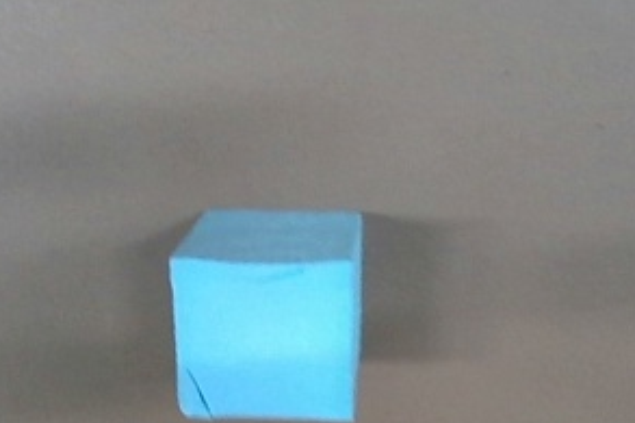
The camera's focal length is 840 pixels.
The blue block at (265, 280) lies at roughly 27.1 cm from the camera.
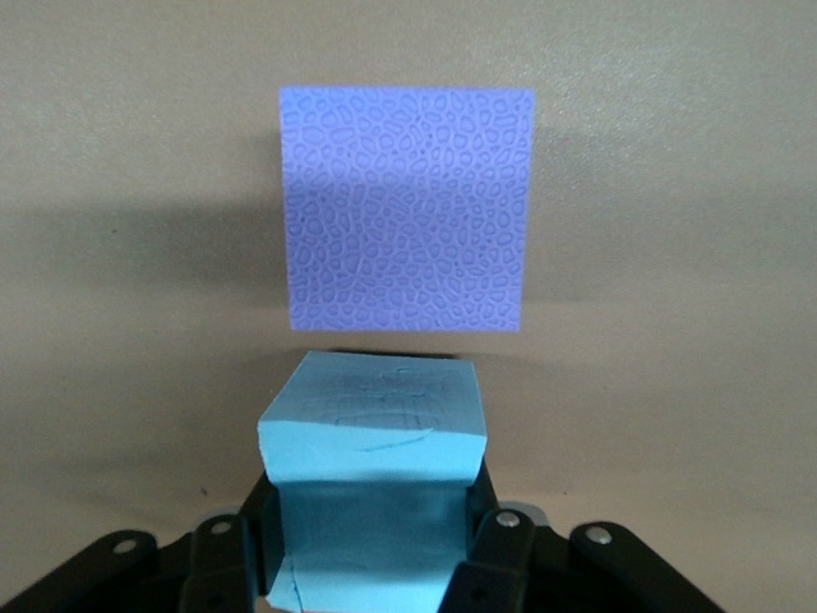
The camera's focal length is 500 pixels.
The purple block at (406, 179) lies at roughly 11.5 cm from the camera.
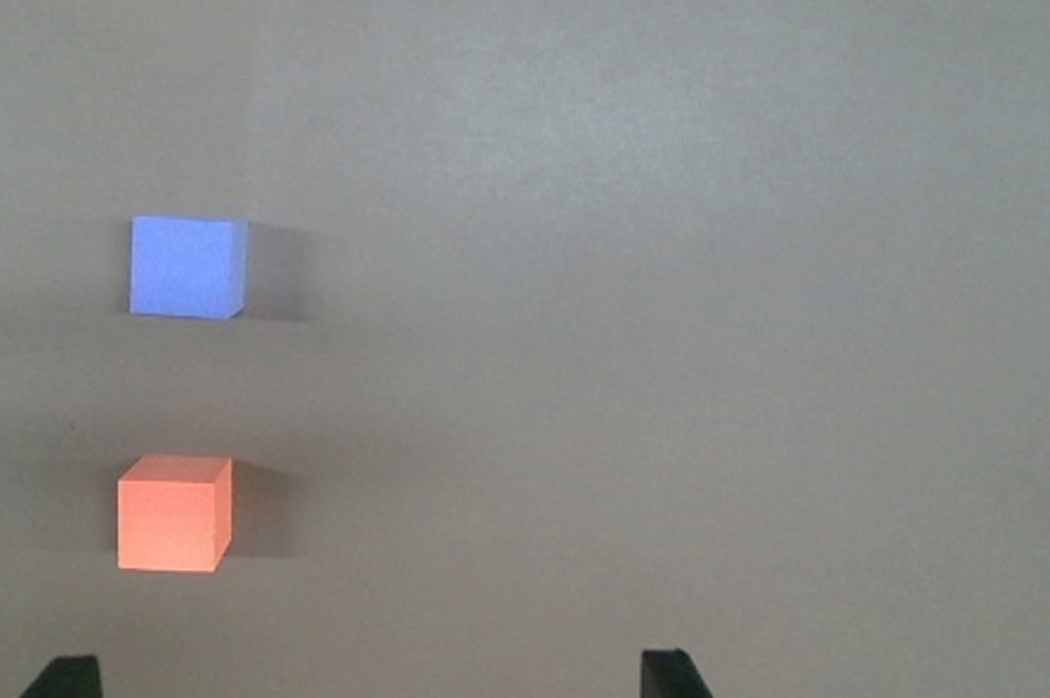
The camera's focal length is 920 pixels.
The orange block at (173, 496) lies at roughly 58.4 cm from the camera.
